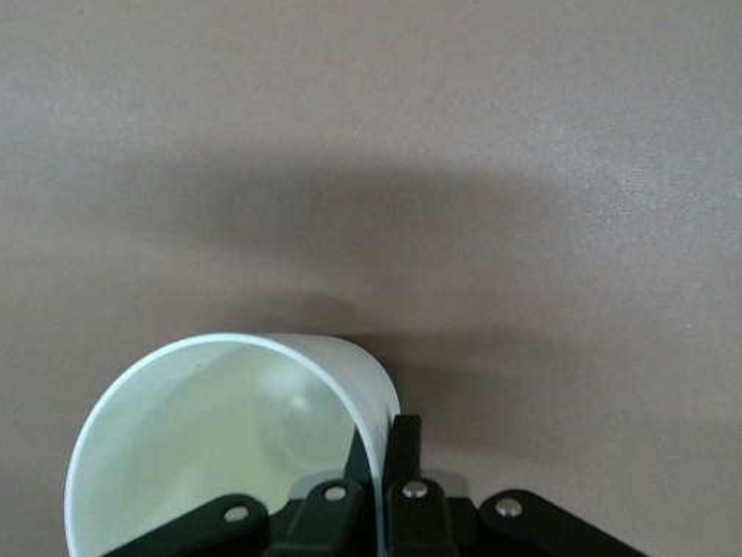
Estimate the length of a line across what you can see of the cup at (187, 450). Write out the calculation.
Physical span ≈ 7.6 cm
Opposite edges: (75, 447), (383, 457)
Span in the image = sqrt((383 - 75)^2 + (457 - 447)^2) = 308 px
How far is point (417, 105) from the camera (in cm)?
19.3
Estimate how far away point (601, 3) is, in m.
0.183
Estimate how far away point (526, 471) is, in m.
0.198
